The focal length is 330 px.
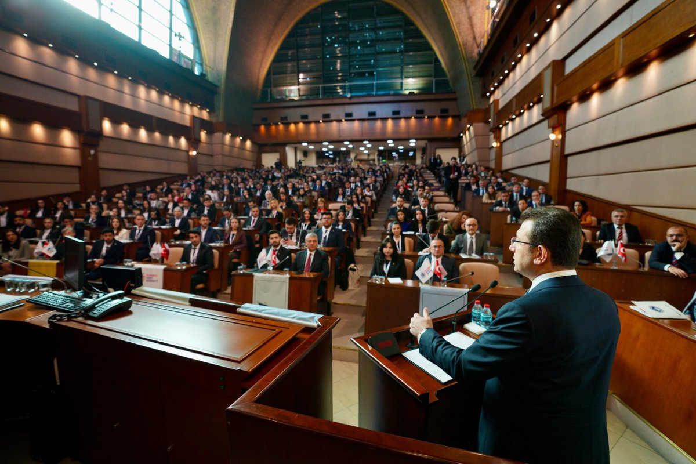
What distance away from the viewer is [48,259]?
15.2ft

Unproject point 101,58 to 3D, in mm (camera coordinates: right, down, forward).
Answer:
(-8491, -5971, 11242)

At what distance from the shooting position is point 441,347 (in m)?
1.21

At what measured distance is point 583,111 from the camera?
6.76 m

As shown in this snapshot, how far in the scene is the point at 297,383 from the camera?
1.29 meters

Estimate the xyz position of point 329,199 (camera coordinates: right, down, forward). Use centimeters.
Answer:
(-67, -115, 1167)

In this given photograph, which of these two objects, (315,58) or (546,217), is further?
(315,58)

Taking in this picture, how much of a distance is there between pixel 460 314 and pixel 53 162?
509 inches

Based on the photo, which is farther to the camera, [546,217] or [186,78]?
[186,78]

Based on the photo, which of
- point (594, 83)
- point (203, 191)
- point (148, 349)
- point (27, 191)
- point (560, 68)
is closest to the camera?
point (148, 349)

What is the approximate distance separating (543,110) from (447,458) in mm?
9240

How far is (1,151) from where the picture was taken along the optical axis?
880 centimetres

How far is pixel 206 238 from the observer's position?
18.5 feet

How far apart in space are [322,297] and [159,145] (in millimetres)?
13587

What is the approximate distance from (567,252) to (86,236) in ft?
27.8

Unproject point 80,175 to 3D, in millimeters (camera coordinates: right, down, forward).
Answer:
(-8962, -1893, 10914)

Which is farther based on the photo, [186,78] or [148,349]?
[186,78]

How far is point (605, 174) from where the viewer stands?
19.8ft

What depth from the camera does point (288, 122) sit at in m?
20.3

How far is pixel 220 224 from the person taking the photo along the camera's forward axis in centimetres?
732

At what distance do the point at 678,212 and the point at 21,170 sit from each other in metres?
14.7

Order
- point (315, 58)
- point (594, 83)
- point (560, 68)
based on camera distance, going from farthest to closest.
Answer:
point (315, 58), point (560, 68), point (594, 83)

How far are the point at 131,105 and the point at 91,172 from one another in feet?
10.8
